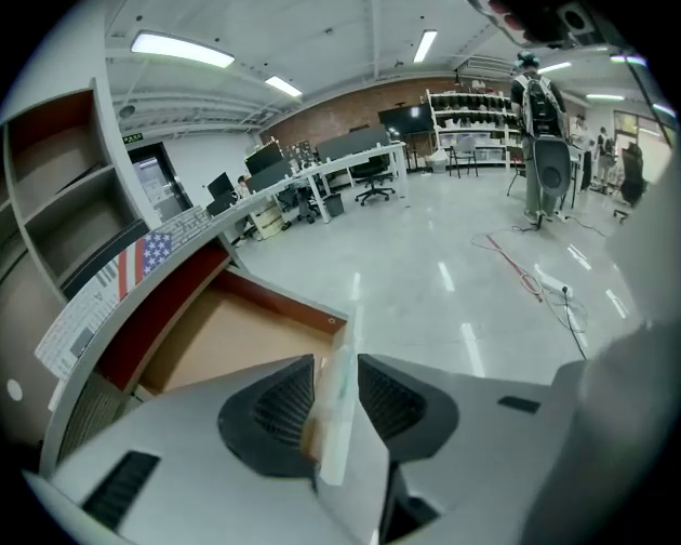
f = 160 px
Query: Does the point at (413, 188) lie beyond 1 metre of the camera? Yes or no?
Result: Yes.
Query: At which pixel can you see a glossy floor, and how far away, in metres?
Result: (425, 265), 1.05 metres
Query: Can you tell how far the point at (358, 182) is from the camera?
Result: 4.27 metres.
